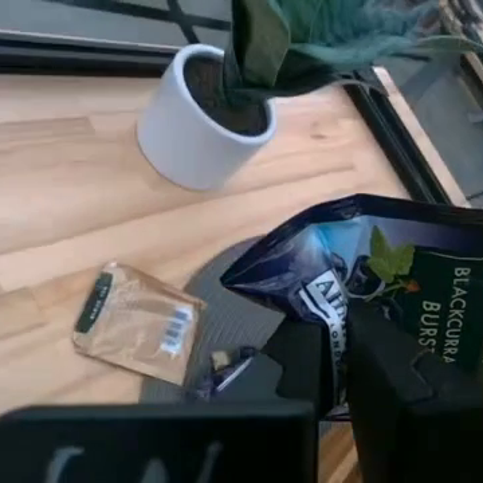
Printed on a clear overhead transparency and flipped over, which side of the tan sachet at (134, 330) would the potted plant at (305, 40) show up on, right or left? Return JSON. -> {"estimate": "left"}
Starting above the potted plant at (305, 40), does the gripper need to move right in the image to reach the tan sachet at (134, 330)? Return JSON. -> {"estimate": "no"}
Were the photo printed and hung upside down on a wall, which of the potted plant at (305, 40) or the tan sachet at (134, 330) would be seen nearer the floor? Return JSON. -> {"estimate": "the potted plant"}
